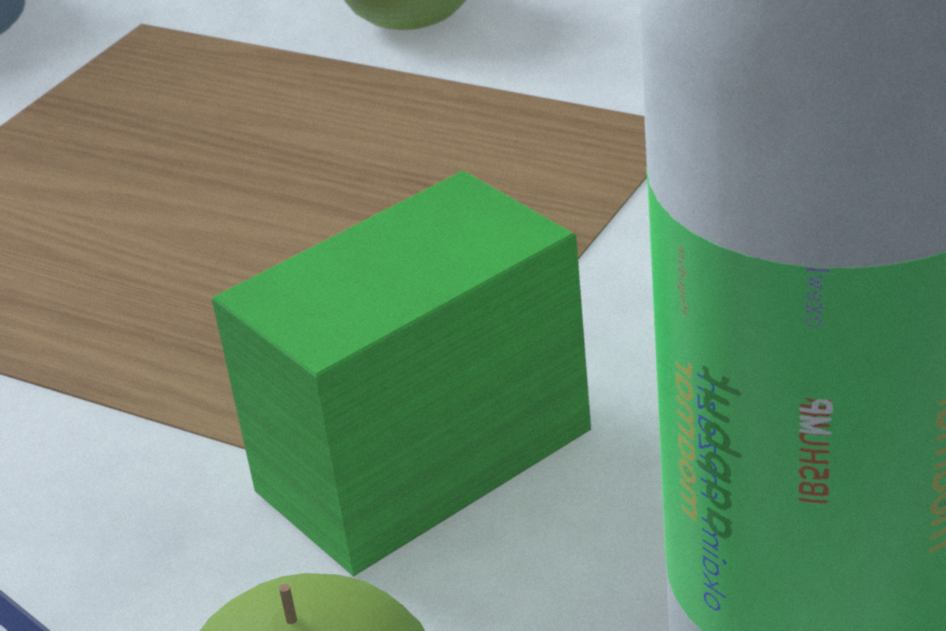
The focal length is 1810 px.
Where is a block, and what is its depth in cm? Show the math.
Position in the image: (407, 366)
Edge pixels: (247, 455), (580, 286)
Size in pixels = √((580 − 247)² + (455 − 286)²) = 373 px
True size ≈ 10.6 cm
Distance from the camera = focal length × true size / size in pixels = 1810 × 10.6 / 373 = 51.4 cm
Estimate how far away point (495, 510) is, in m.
0.512
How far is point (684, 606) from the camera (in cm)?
41.7
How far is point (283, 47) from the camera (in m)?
0.757
